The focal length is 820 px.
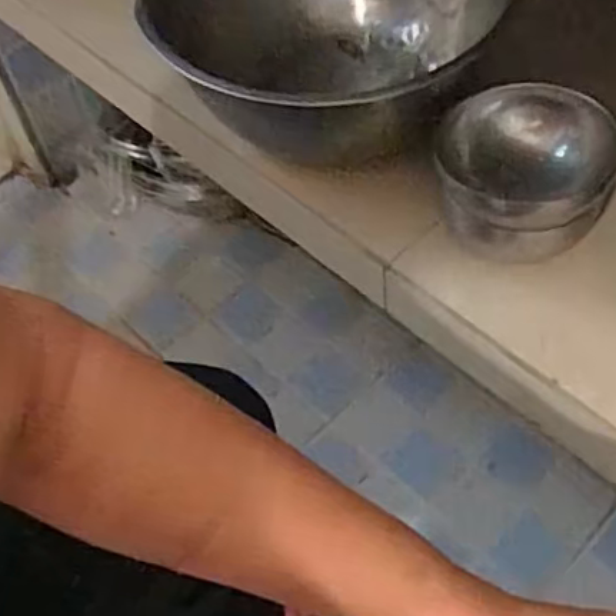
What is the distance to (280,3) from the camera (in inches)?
29.78

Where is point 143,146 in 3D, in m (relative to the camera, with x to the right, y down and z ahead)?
(-0.194, -0.193, 0.999)

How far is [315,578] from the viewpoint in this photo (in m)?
0.360

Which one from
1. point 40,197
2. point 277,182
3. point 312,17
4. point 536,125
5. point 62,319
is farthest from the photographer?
point 40,197

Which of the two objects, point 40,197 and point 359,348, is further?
point 40,197

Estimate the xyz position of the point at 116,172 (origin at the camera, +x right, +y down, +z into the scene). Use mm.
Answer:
(-246, -176, 1088)

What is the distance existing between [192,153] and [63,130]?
1.357 feet

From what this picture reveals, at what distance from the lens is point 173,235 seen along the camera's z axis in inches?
44.54

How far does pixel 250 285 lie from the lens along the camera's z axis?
3.509ft

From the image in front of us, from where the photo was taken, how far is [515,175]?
55.8 cm

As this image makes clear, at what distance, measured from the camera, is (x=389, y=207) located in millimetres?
597

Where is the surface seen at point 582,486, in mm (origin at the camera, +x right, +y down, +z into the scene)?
(292, 190, 856)

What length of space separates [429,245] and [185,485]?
0.924ft

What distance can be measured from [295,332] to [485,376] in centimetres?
47.2

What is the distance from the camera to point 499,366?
557mm

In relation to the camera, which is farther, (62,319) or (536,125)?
(536,125)

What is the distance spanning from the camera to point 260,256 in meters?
1.058

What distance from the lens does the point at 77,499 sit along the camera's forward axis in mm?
373

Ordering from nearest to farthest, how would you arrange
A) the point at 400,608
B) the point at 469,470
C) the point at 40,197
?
the point at 400,608
the point at 469,470
the point at 40,197

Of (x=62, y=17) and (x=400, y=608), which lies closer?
(x=400, y=608)

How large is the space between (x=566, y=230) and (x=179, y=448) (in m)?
0.288

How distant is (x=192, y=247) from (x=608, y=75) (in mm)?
605

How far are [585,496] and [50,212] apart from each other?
82.5cm
